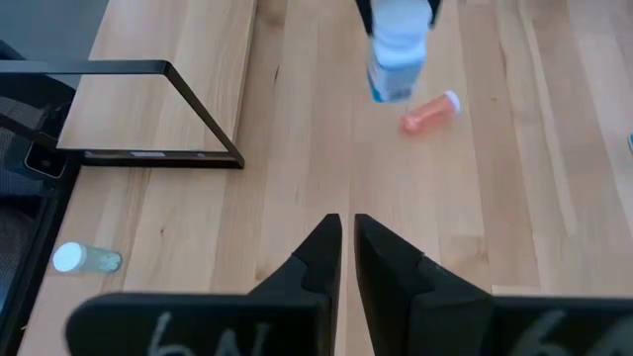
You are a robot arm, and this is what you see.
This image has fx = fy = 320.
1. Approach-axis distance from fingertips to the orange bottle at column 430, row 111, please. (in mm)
283 mm.
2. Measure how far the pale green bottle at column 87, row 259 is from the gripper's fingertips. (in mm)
296 mm.
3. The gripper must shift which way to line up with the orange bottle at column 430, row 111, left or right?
Right.
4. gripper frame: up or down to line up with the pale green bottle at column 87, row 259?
Down.
